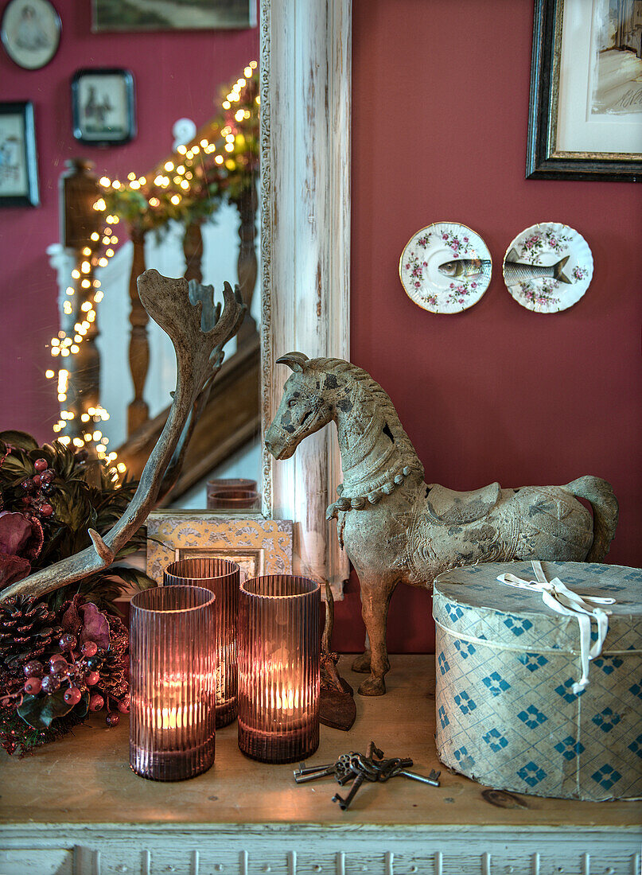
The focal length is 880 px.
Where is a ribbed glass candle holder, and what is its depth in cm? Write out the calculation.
Pixel: (172, 682)
Edges: (169, 779), (173, 586)
Size in the image = sqrt((173 - 169)^2 + (779 - 586)^2) = 193 px
Actual size ≈ 19.2 cm
Distance from the camera = focal length * actual size / size in the image = 880 * 19.2 / 193 = 87.5 cm
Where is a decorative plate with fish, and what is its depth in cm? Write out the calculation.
Pixel: (445, 268)
Edges: (402, 285), (487, 250)
Size in the image = sqrt((487 - 402)^2 + (285 - 250)^2) = 92 px
Actual size ≈ 11.9 cm
Distance from the camera = focal length * actual size / size in the image = 880 * 11.9 / 92 = 113.8 cm
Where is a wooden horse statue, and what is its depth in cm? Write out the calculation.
Pixel: (420, 510)
Edges: (273, 423), (598, 560)
Size in the image = sqrt((598 - 273)^2 + (560 - 423)^2) = 353 px
Actual size ≈ 40.5 cm
Distance from the camera = focal length * actual size / size in the image = 880 * 40.5 / 353 = 101.0 cm
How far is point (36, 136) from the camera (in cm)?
112.7
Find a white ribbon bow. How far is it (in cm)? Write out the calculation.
Pixel: (569, 609)
Edges: (532, 561), (600, 653)
Size in the image = sqrt((600 - 532)^2 + (653 - 561)^2) = 114 px
Actual size ≈ 11.0 cm
Distance from the camera = focal length * actual size / size in the image = 880 * 11.0 / 114 = 84.9 cm
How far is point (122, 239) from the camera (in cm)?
113.0
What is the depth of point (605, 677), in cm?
83.4
